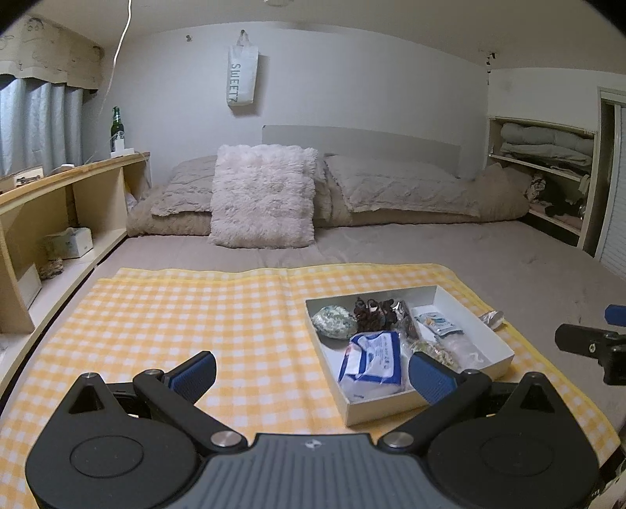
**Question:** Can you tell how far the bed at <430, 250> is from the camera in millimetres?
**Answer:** I'd say 945mm.

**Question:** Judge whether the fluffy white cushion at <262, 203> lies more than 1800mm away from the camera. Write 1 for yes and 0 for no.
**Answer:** 0

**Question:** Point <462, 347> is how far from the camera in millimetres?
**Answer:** It's about 474mm away.

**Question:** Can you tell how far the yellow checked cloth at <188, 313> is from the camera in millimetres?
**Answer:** Depth: 584mm.

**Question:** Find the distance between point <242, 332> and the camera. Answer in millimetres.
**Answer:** 554mm.

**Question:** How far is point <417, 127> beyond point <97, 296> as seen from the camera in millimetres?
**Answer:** Depth difference is 792mm.

